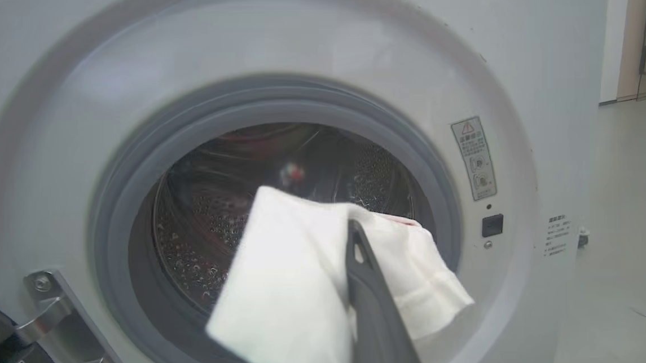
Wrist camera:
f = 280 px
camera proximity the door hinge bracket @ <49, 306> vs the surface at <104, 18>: The surface at <104, 18>
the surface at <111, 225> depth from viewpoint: 22.1 cm
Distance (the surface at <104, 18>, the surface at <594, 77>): 37.2 cm
